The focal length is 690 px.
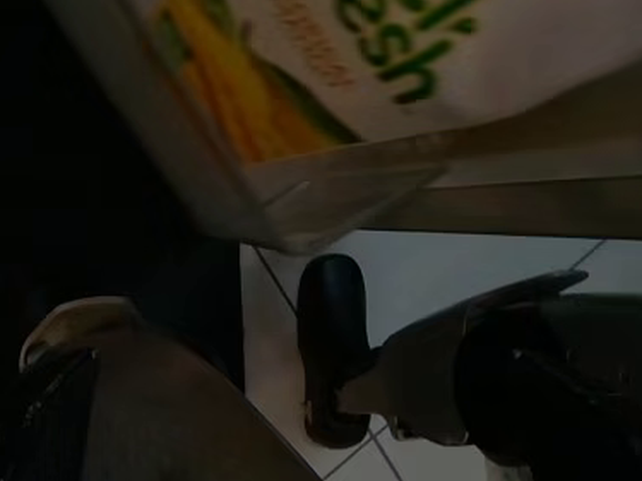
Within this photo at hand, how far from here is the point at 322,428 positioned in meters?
0.683

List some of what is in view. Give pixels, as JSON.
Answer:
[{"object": "juice carton", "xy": [457, 0]}]

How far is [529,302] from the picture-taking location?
12.83 inches

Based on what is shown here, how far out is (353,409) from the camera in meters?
0.552

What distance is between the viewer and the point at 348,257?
0.699 metres

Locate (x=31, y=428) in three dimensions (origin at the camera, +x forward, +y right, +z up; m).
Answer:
(0.078, -0.035, -0.023)

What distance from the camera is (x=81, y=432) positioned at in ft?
0.326

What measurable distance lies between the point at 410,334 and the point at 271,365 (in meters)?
0.288

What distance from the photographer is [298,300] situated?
0.692 meters

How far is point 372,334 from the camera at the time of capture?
0.743m

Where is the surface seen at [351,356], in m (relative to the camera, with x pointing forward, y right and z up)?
(0.655, 0.029, -0.111)

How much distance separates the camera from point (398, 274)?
0.752m
